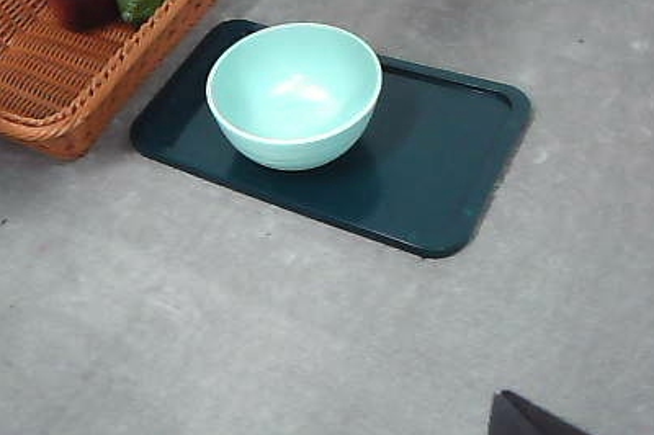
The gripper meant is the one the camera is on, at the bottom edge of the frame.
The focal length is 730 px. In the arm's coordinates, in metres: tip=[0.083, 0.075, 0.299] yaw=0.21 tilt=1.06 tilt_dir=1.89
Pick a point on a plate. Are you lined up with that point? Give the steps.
Plate: at (435, 159)
Spot straight below the gripper: below the picture
Gap right in the picture ≈ 0.102 m
Gap up in the picture ≈ 0.316 m
Picture right, in the arm's axes = (cos(yaw), sin(yaw)) = (cos(0.21), sin(0.21)) = (0.978, 0.208)
Picture up, in the arm's axes = (-sin(yaw), cos(yaw)) = (-0.208, 0.978)
Move = gap right × picture right + gap up × picture up = 0.102 × (0.978, 0.208) + 0.316 × (-0.208, 0.978) = (0.034, 0.330) m
Goal = tip + move = (0.083, 0.075) + (0.034, 0.330) = (0.117, 0.405) m
Distance to move = √(0.034² + 0.330²) = 0.332 m
Lined up (within 0.02 m)? 0.332 ≥ 0.02, so no
